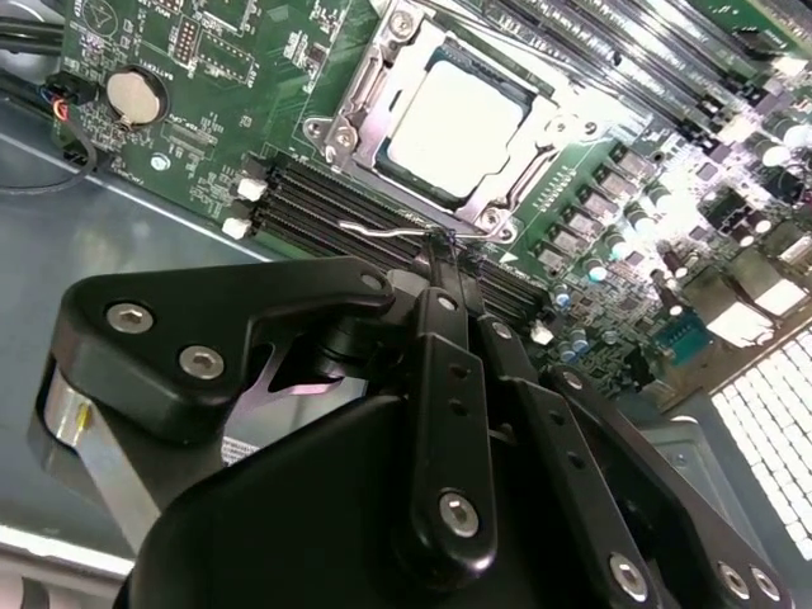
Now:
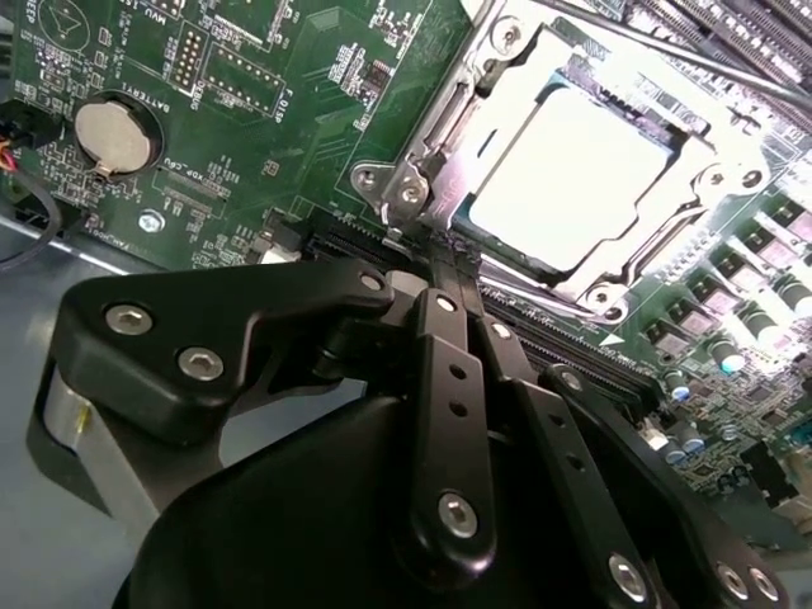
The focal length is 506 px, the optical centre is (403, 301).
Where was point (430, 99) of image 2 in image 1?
[355, 70]
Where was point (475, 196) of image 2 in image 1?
[390, 139]
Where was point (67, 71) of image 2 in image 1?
[101, 51]
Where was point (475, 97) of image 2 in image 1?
[383, 67]
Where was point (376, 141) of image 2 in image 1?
[319, 101]
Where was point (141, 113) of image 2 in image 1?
[153, 80]
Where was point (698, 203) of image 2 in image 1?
[552, 146]
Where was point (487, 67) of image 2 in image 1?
[392, 47]
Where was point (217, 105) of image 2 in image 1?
[206, 75]
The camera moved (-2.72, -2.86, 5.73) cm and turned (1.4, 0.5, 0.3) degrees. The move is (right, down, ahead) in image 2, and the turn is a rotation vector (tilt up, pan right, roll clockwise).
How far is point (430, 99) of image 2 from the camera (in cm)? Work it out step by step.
Match in image 1: (355, 70)
Lens distortion: small
Without the rotation = (355, 70) rotated by (-1.4, -0.5, -0.3) degrees = (350, 85)
Shift in x = 350 - 430 = -80 px
Pixels from centre = 350 - 403 = -53 px
Depth = (focal length × move right - pixels from centre × move ahead) / shift = (506 × (-2.72) - (-53) × 5.73) / (-80) = (-1376.32 - (-303.69)) / (-80) = -1072.63 / (-80) = 13.4 cm
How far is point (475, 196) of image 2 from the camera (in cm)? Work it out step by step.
Match in image 1: (390, 139)
Lens distortion: small
Without the rotation = (390, 139) rotated by (-1.4, -0.5, -0.3) degrees = (385, 153)
Shift in x = 385 - 475 = -90 px
Pixels from centre = 385 - 403 = -18 px
Depth = (focal length × move right - pixels from centre × move ahead) / shift = (506 × (-2.72) - (-18) × 5.73) / (-90) = (-1376.32 - (-103.14)) / (-90) = -1273.18 / (-90) = 14.1 cm
